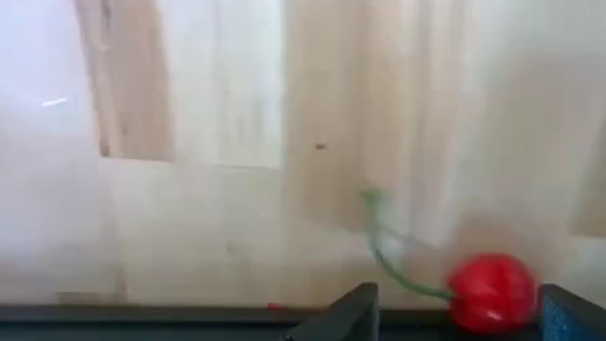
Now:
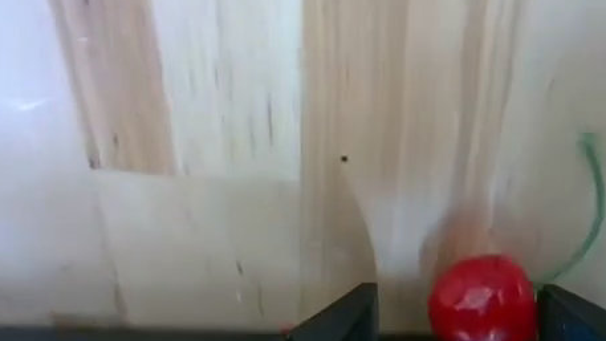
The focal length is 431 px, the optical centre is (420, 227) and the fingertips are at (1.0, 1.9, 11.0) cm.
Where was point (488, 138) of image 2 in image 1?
[442, 129]
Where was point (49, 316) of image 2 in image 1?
[56, 294]
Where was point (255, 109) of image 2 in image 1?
[244, 103]
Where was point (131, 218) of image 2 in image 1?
[136, 202]
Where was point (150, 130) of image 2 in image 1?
[155, 123]
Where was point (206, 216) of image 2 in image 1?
[201, 201]
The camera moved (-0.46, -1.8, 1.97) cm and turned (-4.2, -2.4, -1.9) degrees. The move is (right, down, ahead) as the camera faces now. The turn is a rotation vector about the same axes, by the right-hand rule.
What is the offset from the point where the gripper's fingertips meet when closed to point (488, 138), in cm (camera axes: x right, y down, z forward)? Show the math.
Same point in image 1: (442, 129)
Lens distortion: small
Without the rotation = (442, 129) rotated by (4.2, 2.4, 1.9) degrees = (465, 96)
Shift in y = 96 − 138 = -42 px
Pixels from centre = 96 − 227 = -131 px
Depth = (focal length × move down − pixels from centre × move ahead) / shift = (431 × (-1.8) − (-131) × 1.97) / (-42) = (-775.8 − (-258.07)) / (-42) = -517.73 / (-42) = 12.3 cm
Right of the camera = (x − centre x) × depth / focal length = (488 − 420) × 12.3 / 431 = 1.9 cm
Down from the camera = (y − centre y) × depth / focal length = (138 − 227) × 12.3 / 431 = -2.5 cm
From the fingertips = (right, down, depth) − fingertips = (1.9, -2.5, 12.3) − (1.0, 1.9, 11.0) = (0.9, -4.4, 1.3) cm
If I closed now, would that point be between the fingertips? no
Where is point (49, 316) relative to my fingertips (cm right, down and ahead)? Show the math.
Same point in image 1: (56, 294)
Lens distortion: small
Without the rotation = (56, 294) rotated by (4.2, 2.4, 1.9) degrees = (87, 249)
Shift in y = 249 − 316 = -67 px
Pixels from centre = 249 − 227 = 22 px
Depth = (focal length × move down − pixels from centre × move ahead) / shift = (431 × (-1.8) − 22 × 1.97) / (-67) = (-775.8 − 43.34) / (-67) = -819.14 / (-67) = 12.2 cm
Right of the camera = (x − centre x) × depth / focal length = (49 − 420) × 12.2 / 431 = -10.5 cm
Down from the camera = (y − centre y) × depth / focal length = (316 − 227) × 12.2 / 431 = 2.5 cm
From the fingertips = (right, down, depth) − fingertips = (-10.5, 2.5, 12.2) − (1.0, 1.9, 11.0) = (-11.5, 0.6, 1.2) cm
If I closed now, would that point be between the fingertips? no
